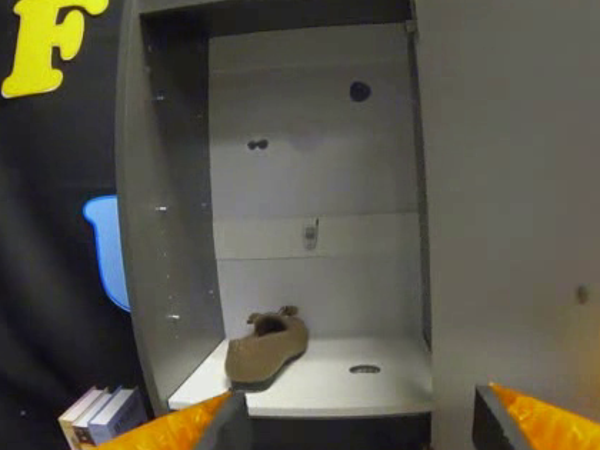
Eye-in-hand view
[INFO] the tall grey shoe cabinet at x=170, y=239 depth estimate (centimeters): 63
[INFO] measured distance the tall grey shoe cabinet at x=170, y=239 to pixel x=85, y=279 (centimeters): 44
[INFO] distance camera to pixel x=316, y=259 (centimeters): 79
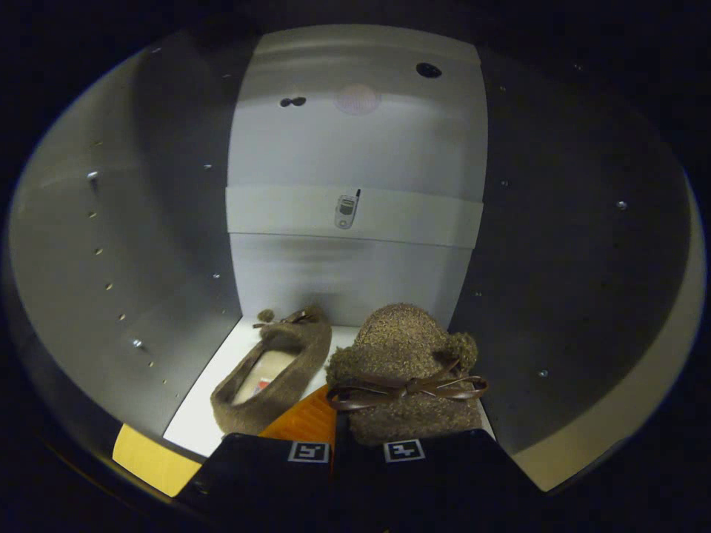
[INFO] pixel x=289, y=104 depth estimate (centimeters): 24
[INFO] measured distance pixel x=405, y=263 to pixel x=180, y=269 (centimeters): 28
[INFO] distance camera to pixel x=198, y=255 (centimeters): 24
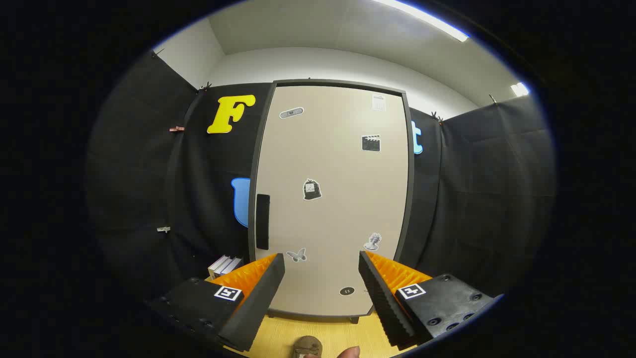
[INFO] the shoe cabinet at x=331, y=199 depth estimate (centimeters): 36
[INFO] measured distance the shoe cabinet at x=331, y=199 to the long black handle at x=263, y=221 (centimeters): 17
[INFO] distance camera to the long black handle at x=263, y=221 (centimeters): 36
